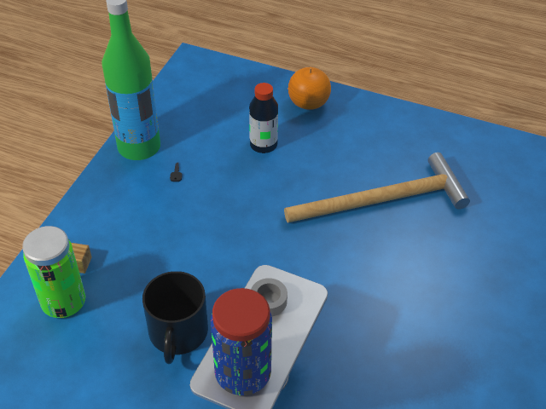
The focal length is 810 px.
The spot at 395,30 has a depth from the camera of 275 cm.
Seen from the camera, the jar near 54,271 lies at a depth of 110 cm.
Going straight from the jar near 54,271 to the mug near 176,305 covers 19 cm.
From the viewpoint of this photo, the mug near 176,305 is 120 cm away.
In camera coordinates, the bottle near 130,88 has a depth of 129 cm.
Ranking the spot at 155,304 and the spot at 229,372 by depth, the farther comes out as the spot at 155,304.
